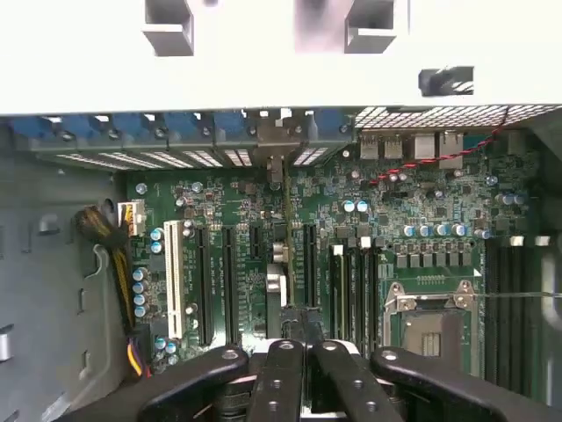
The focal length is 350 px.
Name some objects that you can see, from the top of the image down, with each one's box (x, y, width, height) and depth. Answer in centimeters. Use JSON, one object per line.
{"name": "green motherboard", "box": [127, 142, 411, 234], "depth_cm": 27.0}
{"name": "black cable bundle", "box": [75, 206, 60, 127], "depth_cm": 19.2}

